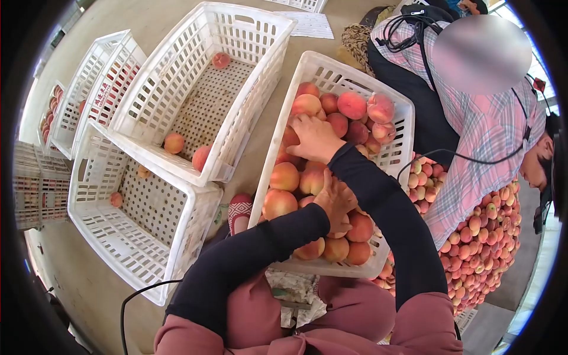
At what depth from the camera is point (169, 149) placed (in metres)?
0.520

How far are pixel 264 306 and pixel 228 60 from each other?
79.4 cm

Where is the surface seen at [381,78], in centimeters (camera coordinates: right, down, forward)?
(28.6, -30.0, 44.9)

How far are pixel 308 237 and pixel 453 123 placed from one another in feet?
1.507

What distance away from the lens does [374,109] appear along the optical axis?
0.405 m

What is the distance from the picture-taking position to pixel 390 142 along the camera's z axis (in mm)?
481

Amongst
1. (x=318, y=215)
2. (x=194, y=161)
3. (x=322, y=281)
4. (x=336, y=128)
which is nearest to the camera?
(x=318, y=215)

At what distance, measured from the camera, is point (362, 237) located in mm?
407

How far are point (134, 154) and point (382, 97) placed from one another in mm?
619

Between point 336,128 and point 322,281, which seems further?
point 322,281

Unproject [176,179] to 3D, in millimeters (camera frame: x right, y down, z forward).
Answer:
(-226, 7, 315)

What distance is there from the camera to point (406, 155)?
41.0 centimetres

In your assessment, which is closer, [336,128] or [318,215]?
[318,215]

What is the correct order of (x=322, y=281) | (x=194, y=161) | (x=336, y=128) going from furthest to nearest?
1. (x=322, y=281)
2. (x=336, y=128)
3. (x=194, y=161)

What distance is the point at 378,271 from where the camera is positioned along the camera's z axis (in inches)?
14.98

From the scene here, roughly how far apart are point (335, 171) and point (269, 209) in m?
0.161

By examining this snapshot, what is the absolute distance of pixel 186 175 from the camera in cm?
31.9

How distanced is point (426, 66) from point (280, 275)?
2.744 feet

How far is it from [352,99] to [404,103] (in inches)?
6.76

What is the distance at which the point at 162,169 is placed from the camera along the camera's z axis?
12.13 inches

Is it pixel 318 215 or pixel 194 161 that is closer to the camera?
pixel 318 215

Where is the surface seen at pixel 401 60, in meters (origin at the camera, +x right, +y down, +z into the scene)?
(0.317, -0.326, 0.362)

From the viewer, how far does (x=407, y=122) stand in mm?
417
